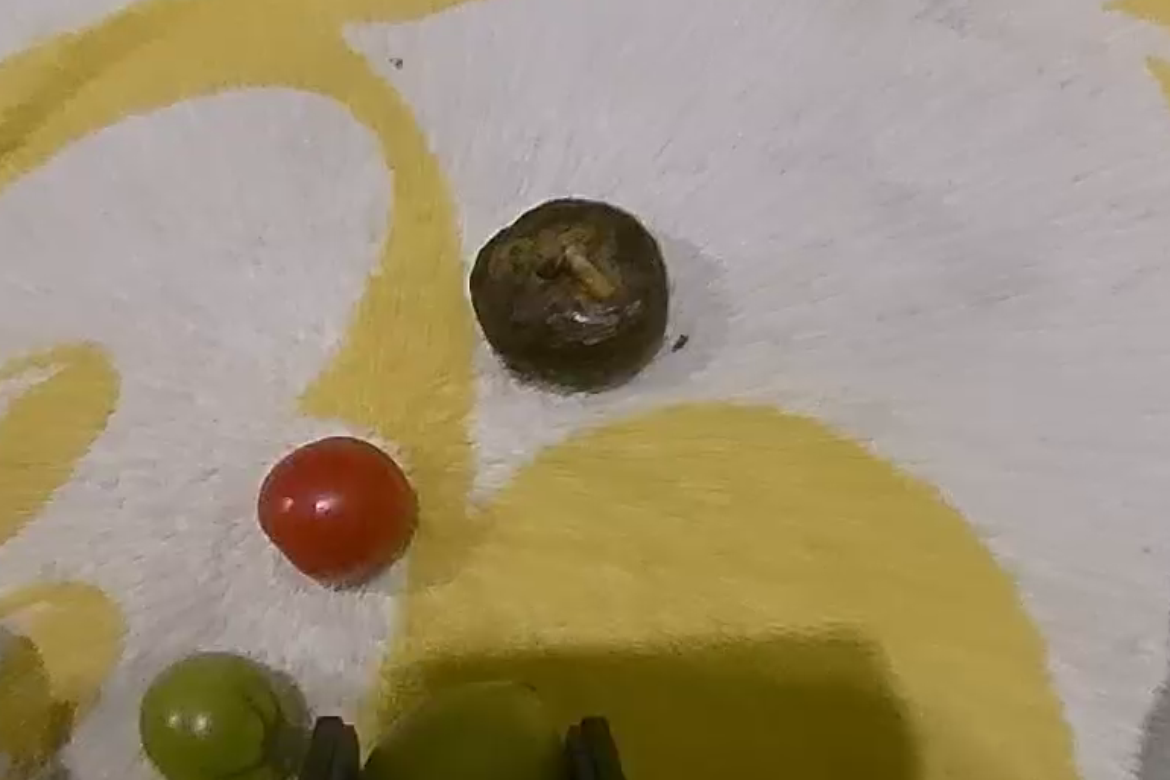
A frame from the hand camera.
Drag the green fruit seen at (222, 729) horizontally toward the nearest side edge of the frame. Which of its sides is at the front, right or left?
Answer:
left
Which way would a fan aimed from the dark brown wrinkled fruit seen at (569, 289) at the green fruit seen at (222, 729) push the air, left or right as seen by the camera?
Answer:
left
